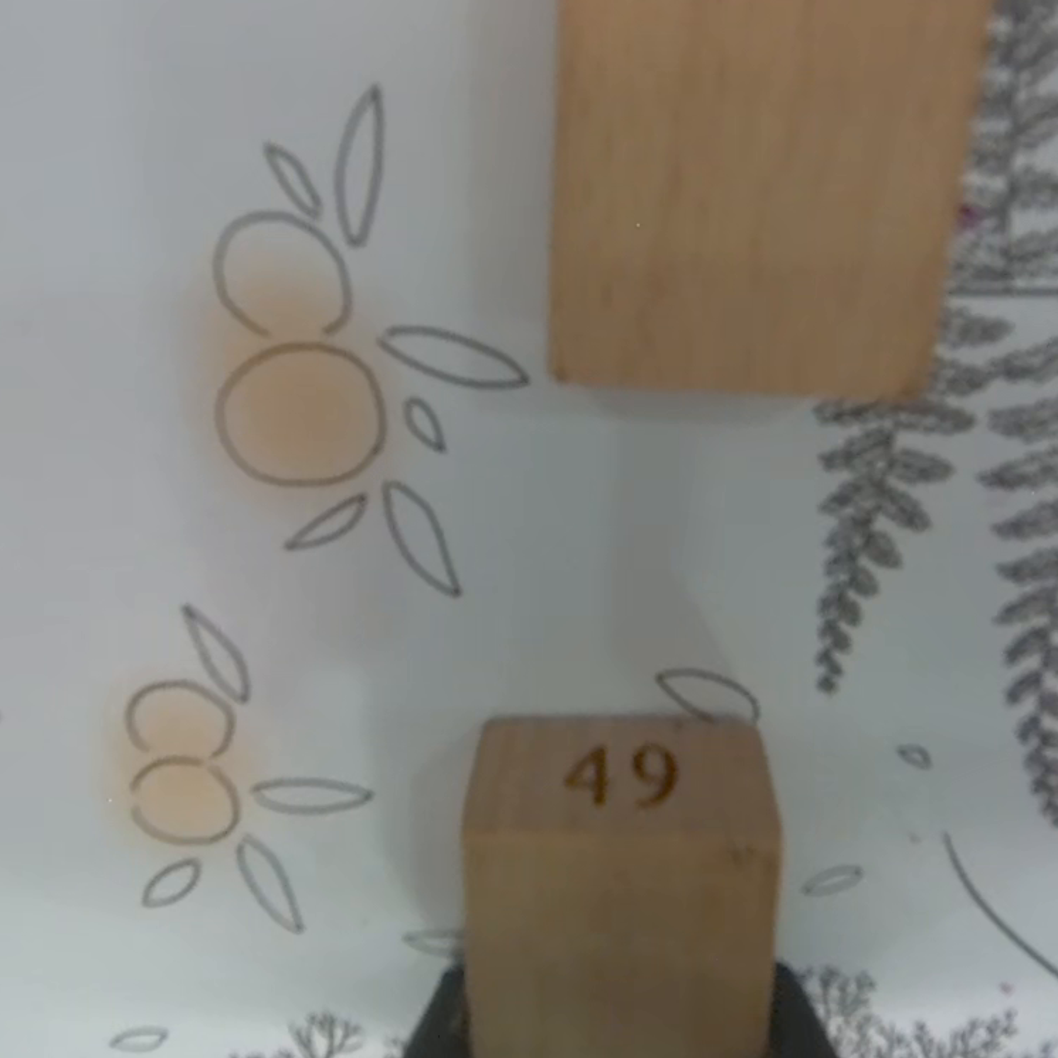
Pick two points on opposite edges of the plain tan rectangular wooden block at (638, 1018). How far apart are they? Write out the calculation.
Physical size: about 2.4 cm
Opposite edges: (470, 1018), (767, 1018)
Size in the image = 767 - 470 = 297 px
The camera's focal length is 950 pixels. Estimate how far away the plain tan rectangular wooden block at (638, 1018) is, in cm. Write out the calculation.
Distance = focal length * physical size / size in the image = 950 * 2.4 / 297 = 7.7 cm
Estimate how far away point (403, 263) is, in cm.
7.2
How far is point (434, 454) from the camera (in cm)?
7.7
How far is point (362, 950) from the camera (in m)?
0.094
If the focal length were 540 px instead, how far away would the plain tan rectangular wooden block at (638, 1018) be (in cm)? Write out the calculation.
Distance = focal length * physical size / size in the image = 540 * 2.4 / 297 = 4.4 cm
